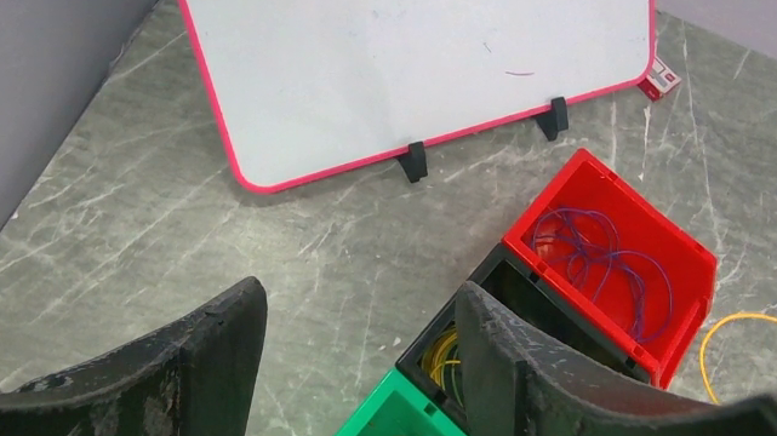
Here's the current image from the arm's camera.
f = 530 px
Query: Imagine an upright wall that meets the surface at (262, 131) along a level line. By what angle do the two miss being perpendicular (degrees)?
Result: 41
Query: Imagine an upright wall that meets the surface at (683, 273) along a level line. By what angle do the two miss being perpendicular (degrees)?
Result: 83
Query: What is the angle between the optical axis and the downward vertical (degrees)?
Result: 26
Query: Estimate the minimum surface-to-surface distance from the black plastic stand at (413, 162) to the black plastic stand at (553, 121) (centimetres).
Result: 13.4
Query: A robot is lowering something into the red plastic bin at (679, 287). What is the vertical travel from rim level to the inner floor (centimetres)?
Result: 7.9
